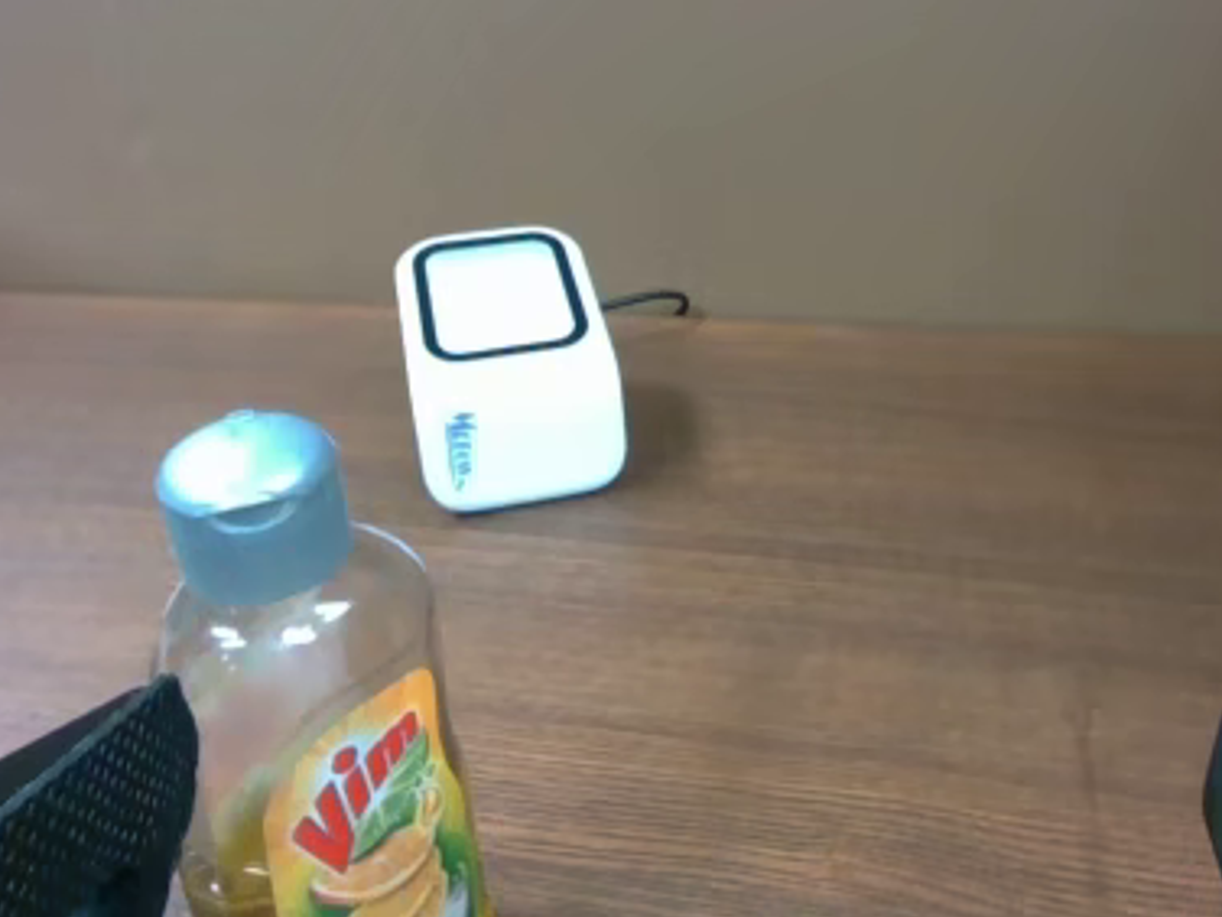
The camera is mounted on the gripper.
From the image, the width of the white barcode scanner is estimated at 8.7 centimeters.
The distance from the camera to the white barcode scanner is 46.4 centimeters.
